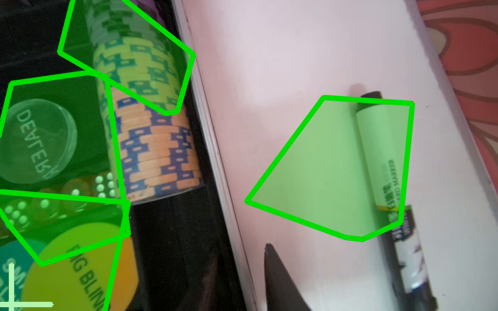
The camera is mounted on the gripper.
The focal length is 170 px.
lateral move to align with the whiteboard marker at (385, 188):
8.6 cm to the right
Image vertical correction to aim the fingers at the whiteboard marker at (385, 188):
up
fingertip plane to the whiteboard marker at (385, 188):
2.4 cm
